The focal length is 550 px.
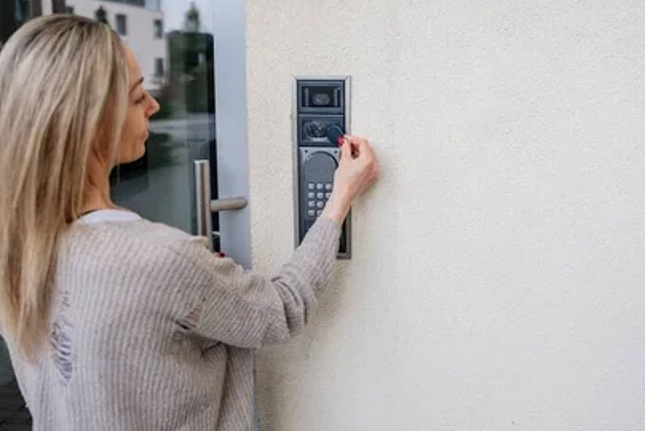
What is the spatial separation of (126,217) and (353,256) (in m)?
0.58

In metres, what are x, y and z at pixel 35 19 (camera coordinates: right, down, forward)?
(-0.46, -0.32, 0.92)

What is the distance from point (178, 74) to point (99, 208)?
75 cm

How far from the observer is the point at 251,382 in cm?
121

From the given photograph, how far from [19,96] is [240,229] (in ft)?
2.12

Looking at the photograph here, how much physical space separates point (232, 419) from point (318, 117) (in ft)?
2.25

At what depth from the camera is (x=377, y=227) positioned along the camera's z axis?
1349 mm

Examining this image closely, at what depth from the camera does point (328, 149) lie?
51.6 inches

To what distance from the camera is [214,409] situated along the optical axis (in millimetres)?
1120

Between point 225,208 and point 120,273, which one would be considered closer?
point 120,273

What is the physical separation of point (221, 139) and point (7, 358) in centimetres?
250

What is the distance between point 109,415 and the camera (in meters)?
0.95

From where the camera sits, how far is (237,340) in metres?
1.03

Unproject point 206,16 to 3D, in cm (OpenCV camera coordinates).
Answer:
(-30, -52, 143)

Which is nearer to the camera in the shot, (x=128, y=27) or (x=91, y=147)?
(x=91, y=147)

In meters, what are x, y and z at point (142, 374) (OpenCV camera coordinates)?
(-0.29, 0.26, 0.94)

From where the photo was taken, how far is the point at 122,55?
0.96m

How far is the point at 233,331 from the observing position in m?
1.01

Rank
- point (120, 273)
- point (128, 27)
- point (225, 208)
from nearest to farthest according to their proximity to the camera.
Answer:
point (120, 273) < point (225, 208) < point (128, 27)

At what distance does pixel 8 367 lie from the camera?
3.23 meters

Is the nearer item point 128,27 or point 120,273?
point 120,273

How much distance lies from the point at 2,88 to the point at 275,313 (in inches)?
23.1

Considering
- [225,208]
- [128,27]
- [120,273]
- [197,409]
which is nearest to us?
[120,273]
